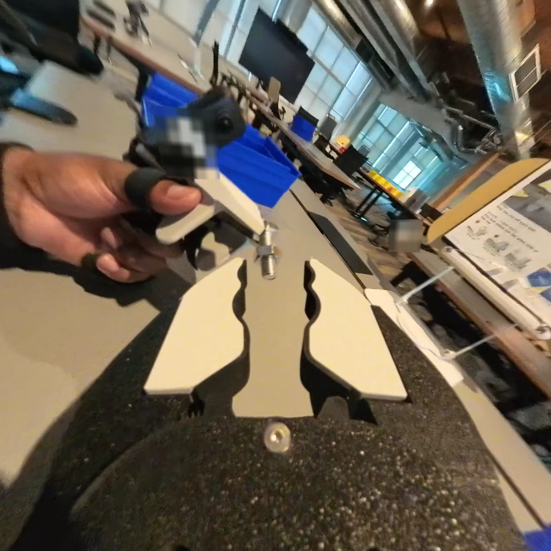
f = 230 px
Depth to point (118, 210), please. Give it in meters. 0.166
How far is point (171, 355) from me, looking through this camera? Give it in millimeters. 69
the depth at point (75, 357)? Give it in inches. 6.5
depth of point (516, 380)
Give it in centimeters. 121.5
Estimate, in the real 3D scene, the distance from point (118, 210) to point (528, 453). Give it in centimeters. 71.6
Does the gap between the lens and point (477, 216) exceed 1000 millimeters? no
